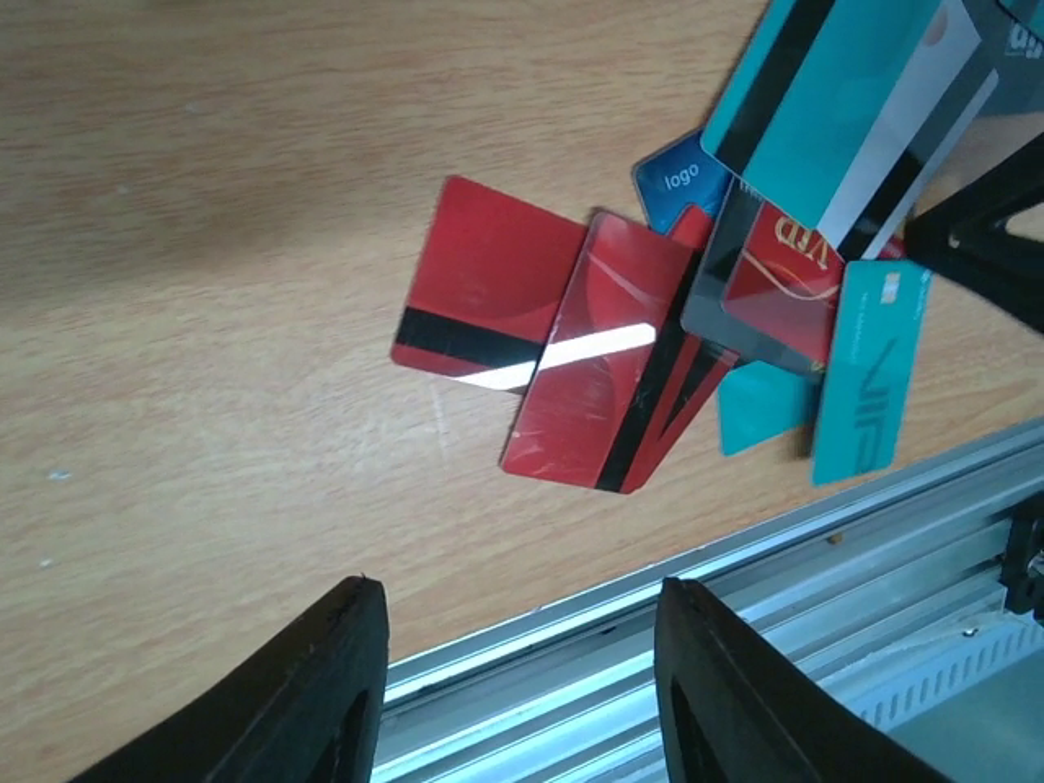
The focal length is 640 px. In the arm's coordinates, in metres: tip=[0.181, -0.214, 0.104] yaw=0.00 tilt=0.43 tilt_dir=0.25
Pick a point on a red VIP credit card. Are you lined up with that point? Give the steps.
Red VIP credit card: at (785, 286)
Where the gripper would land: (381, 396)
Gap right in the image ≈ 0.137 m
Gap up in the image ≈ 0.023 m
Image right, in the arm's axes = (cos(yaw), sin(yaw)) = (cos(0.00), sin(0.00)) = (1.000, 0.000)
Image up, in the arm's axes = (-sin(yaw), cos(yaw)) = (0.000, 1.000)
Move = gap right × image right + gap up × image up = 0.137 × (1.000, 0.000) + 0.023 × (0.000, 1.000) = (0.137, 0.023) m
Goal = tip + move = (0.181, -0.214) + (0.137, 0.023) = (0.318, -0.191) m
Distance to move = √(0.137² + 0.023²) = 0.139 m
Lined up (within 0.02 m)? 0.139 ≥ 0.02, so no
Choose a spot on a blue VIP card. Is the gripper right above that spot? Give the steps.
Blue VIP card: at (883, 292)
Where the gripper would land: (381, 396)
Gap right in the image ≈ 0.185 m
Gap up in the image ≈ 0.017 m
Image right, in the arm's axes = (cos(yaw), sin(yaw)) = (cos(0.00), sin(0.00)) = (1.000, 0.000)
Image up, in the arm's axes = (-sin(yaw), cos(yaw)) = (0.000, 1.000)
Move = gap right × image right + gap up × image up = 0.185 × (1.000, 0.000) + 0.017 × (0.000, 1.000) = (0.185, 0.017) m
Goal = tip + move = (0.181, -0.214) + (0.185, 0.017) = (0.366, -0.197) m
Distance to move = √(0.185² + 0.017²) = 0.186 m
Lined up (within 0.02 m)? 0.186 ≥ 0.02, so no
